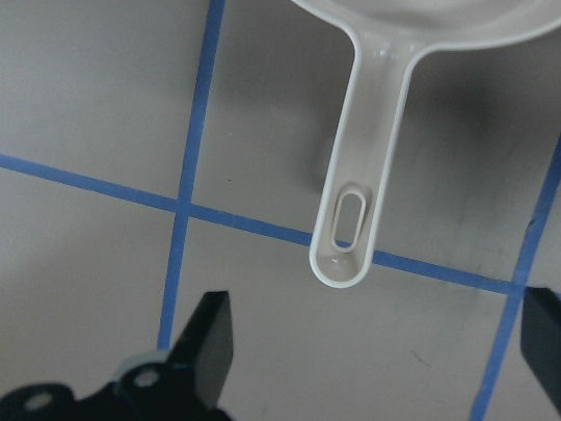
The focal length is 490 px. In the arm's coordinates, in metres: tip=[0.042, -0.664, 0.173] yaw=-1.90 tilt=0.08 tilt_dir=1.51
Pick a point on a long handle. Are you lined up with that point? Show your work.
Long handle: at (361, 159)
Where the gripper would land: (381, 212)
Error right in the picture ≈ -0.011 m
Error up in the picture ≈ 0.025 m
Picture right, in the arm's axes = (cos(yaw), sin(yaw)) = (cos(-1.90), sin(-1.90)) = (-0.323, -0.946)
Picture up, in the arm's axes = (-sin(yaw), cos(yaw)) = (0.946, -0.323)
Move = error right * picture right + error up * picture up = -0.011 * (-0.323, -0.946) + 0.025 * (0.946, -0.323) = (0.027, 0.002) m
Target = tip + move = (0.042, -0.664) + (0.027, 0.002) = (0.069, -0.662) m
Length of the move = sqrt(0.027^2 + 0.002^2) = 0.027 m
Lined up (within 0.02 m)? 0.027 >= 0.02, so no
